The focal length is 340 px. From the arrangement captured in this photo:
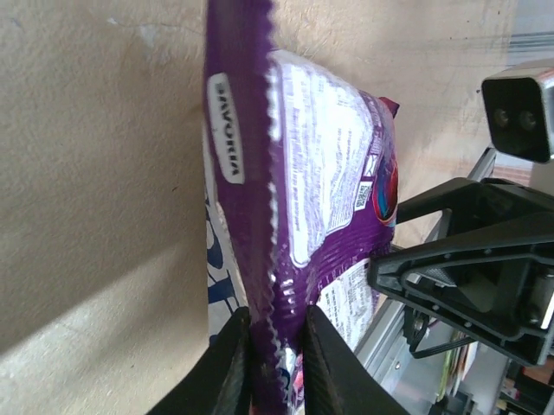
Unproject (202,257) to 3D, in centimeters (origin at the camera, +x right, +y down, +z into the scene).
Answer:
(-2.6, 1.9, 12.3)

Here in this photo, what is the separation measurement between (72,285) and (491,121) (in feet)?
0.661

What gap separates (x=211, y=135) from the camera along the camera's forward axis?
0.075m

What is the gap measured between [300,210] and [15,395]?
8.6 cm

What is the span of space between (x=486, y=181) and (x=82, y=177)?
0.713 feet

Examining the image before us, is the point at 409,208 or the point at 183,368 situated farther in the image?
the point at 409,208

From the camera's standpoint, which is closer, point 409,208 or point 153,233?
point 153,233

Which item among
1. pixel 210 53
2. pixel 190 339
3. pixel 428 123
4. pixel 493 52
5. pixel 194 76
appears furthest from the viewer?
pixel 493 52

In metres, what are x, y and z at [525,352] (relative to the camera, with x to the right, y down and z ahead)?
(0.110, 0.064, 0.146)

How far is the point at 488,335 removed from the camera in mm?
152

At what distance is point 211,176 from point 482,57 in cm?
41.0

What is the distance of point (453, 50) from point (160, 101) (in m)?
0.286

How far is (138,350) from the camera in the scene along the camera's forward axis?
111 millimetres

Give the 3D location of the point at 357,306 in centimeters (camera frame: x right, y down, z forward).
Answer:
(3.5, 4.3, 14.2)

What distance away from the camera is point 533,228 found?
0.451 feet

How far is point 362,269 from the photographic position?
142mm

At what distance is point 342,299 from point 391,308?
24.8 centimetres

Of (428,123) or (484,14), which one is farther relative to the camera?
(484,14)

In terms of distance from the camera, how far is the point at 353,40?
6.50 inches

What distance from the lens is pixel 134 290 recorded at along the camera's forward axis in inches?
4.12

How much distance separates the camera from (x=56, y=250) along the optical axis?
0.085 m

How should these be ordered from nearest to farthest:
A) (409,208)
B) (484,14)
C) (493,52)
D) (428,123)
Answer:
(409,208) < (428,123) < (484,14) < (493,52)

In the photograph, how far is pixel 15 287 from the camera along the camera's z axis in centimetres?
7.9
